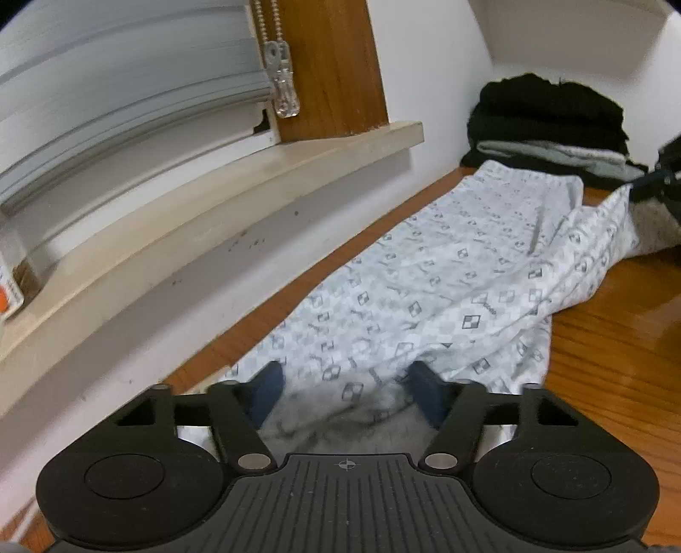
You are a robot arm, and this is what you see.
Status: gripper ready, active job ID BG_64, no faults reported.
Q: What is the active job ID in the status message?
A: BG_64
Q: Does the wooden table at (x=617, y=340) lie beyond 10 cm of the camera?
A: Yep
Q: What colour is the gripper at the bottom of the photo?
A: The gripper is mostly black.
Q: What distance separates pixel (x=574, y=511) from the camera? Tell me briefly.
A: Roughly 3.6 cm from the viewpoint.
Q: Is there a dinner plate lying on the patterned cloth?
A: No, there is no dinner plate on the cloth.
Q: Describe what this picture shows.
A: A robot gripper is over a light patterned cloth spread on a wooden surface beside a window ledge, with a stack of folded dark and grey fabric in the background.
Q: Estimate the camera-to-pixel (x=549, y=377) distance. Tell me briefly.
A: It's roughly 17.1 cm from the lens.
